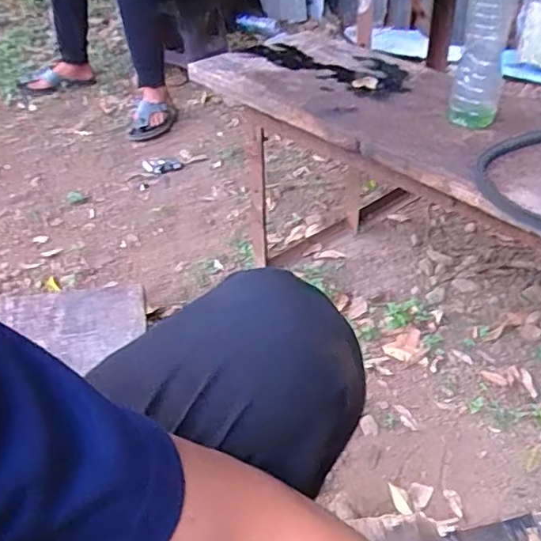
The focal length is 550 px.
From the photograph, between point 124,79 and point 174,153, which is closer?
point 174,153

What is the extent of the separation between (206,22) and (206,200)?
1146 millimetres

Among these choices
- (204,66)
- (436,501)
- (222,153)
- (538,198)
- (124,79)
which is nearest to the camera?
(538,198)

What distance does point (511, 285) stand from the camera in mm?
1156

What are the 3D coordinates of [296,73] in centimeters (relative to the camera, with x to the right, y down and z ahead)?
(4.9, -33.6, 95.2)

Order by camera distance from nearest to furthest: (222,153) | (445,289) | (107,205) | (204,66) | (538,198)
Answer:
1. (538,198)
2. (204,66)
3. (445,289)
4. (107,205)
5. (222,153)

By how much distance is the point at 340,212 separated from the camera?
1435 millimetres

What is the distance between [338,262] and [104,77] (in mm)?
1369

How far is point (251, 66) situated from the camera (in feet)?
3.236

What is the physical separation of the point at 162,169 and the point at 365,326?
2.719 ft

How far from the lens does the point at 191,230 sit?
139.2cm

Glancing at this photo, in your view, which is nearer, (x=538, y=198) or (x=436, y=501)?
(x=538, y=198)

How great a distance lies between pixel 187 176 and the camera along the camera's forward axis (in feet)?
5.226

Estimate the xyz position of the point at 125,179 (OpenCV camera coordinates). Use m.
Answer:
(-0.394, -0.247, 1.560)

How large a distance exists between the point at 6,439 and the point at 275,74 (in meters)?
0.866

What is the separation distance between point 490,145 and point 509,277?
56.3 centimetres

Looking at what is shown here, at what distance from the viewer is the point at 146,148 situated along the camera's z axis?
1.745 metres

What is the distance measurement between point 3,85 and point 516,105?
179.5cm

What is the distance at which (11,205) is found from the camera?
4.680 ft

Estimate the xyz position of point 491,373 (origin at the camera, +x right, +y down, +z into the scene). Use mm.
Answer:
(405, 189, 957)

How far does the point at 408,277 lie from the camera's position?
3.970 feet

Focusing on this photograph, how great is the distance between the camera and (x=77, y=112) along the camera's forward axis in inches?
73.50

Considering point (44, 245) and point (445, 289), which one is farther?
point (44, 245)
